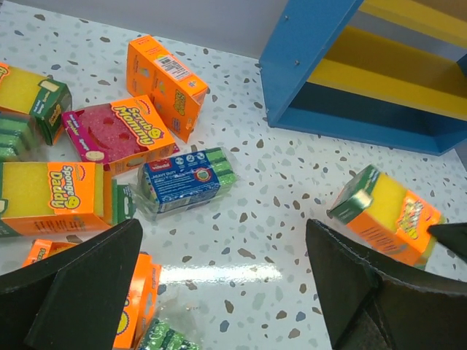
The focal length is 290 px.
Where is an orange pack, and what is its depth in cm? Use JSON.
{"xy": [156, 74], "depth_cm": 43.5}
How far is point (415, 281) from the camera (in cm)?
6.9
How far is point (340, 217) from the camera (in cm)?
40.4
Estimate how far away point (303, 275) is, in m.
0.46
